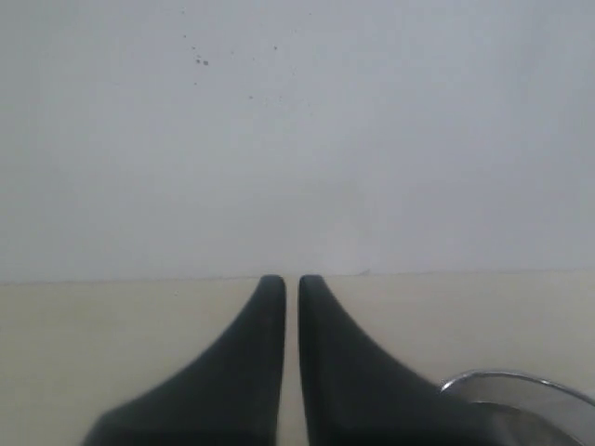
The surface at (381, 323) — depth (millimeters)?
I'd estimate 633 mm.
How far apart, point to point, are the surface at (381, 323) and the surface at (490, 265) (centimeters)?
Roughly 30.6 cm.
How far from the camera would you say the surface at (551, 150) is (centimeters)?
That's 75.2 cm.
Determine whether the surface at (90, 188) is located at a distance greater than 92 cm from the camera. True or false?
false
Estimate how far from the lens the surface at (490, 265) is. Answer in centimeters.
That's 82.6 cm.
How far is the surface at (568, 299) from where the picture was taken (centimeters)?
Roughly 77.8 cm.
